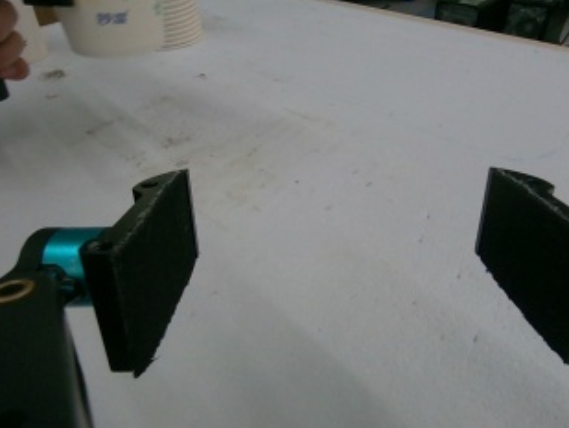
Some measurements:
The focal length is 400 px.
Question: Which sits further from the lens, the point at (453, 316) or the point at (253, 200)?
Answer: point at (253, 200)

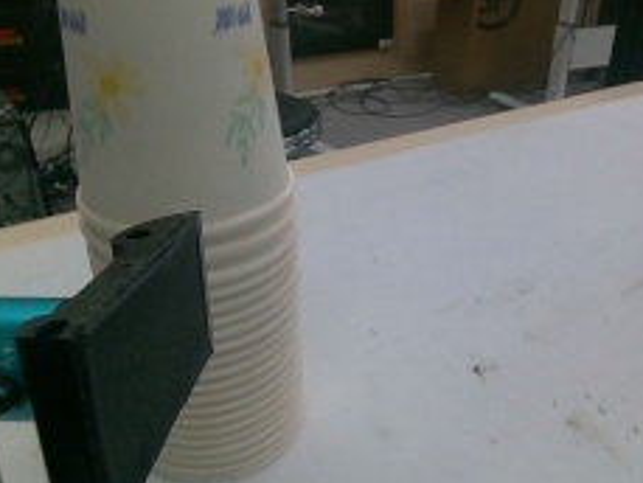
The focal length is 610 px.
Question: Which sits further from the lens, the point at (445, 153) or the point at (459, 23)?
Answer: point at (459, 23)

